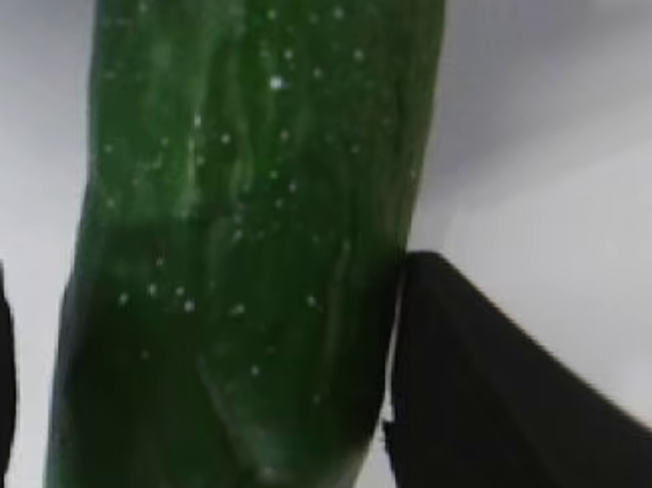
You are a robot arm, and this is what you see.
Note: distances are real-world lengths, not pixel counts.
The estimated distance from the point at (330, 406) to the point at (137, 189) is three centimetres.
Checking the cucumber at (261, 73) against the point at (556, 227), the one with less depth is the cucumber at (261, 73).
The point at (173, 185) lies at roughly ten centimetres from the camera.
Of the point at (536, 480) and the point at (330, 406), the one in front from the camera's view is the point at (536, 480).
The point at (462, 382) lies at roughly ten centimetres from the camera.
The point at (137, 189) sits ten centimetres from the camera.
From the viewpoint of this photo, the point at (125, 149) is ten centimetres away.
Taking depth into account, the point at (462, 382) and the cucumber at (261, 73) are three centimetres apart.
